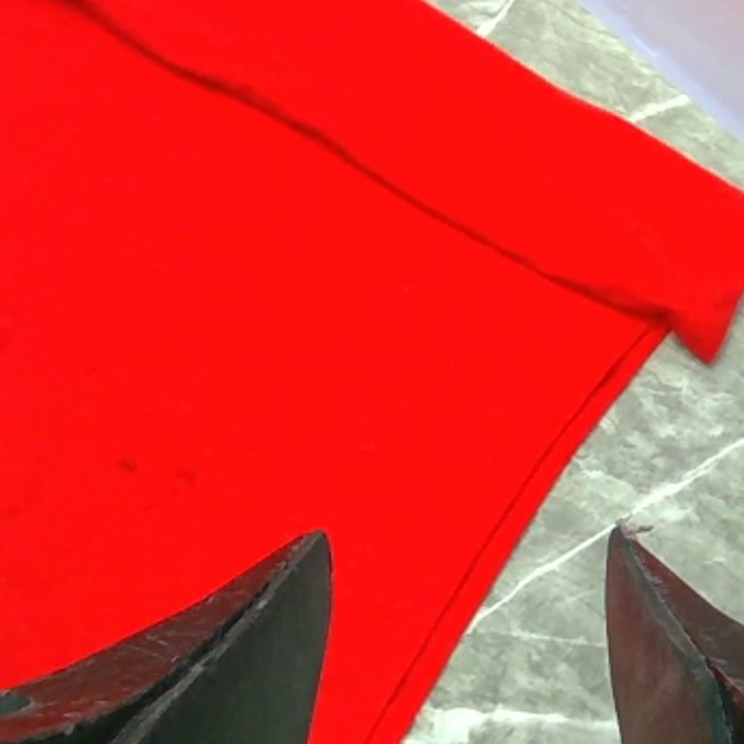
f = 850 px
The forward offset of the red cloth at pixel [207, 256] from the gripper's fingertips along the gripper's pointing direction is 0.195 m.
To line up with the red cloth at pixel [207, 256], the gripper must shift left.
